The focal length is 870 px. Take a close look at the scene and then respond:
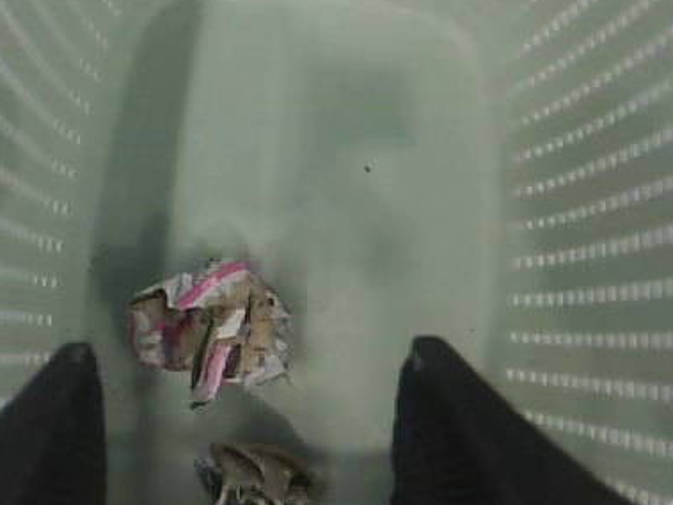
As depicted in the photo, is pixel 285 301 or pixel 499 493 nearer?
pixel 499 493

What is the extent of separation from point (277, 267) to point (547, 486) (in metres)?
0.18

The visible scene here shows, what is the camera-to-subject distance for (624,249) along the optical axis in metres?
0.22

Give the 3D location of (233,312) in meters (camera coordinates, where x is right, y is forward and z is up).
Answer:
(-0.027, 0.230, -0.016)

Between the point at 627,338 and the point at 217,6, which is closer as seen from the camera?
the point at 627,338

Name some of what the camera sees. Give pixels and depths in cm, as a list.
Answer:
- pale green basket (588,144): 23.4 cm

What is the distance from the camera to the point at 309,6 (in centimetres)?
27.1

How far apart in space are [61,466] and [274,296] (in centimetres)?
14.8

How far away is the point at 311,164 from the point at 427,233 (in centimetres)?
4.1

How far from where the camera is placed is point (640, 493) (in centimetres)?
19.7

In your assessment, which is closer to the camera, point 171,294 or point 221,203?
point 171,294

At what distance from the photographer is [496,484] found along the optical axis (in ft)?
0.28

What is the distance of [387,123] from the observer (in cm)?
27.0

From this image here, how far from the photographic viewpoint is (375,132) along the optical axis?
0.885ft

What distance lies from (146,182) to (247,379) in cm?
6.7

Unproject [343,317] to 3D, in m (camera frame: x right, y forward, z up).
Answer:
(0.002, 0.262, -0.019)

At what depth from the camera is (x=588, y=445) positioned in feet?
0.72

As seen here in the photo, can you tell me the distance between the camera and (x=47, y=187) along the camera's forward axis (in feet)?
0.74
